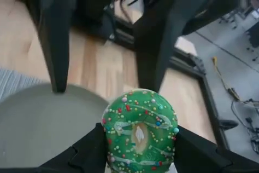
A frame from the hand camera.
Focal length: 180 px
Taken left-right from the claw, the empty grey plate @ (22, 128) is located 131 mm left.
Projected onto the approach axis, the distance from the fingertips to the empty grey plate @ (22, 128) comes to 92 mm.
